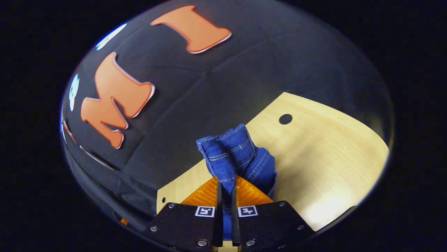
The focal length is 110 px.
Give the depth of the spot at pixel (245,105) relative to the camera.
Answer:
37.4cm
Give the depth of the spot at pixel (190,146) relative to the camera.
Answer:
38.2cm
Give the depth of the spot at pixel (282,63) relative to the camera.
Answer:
30.8cm
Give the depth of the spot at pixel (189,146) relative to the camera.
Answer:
38.1cm
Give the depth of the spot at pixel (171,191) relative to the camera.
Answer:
36.8cm
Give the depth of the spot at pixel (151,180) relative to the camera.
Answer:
37.9cm
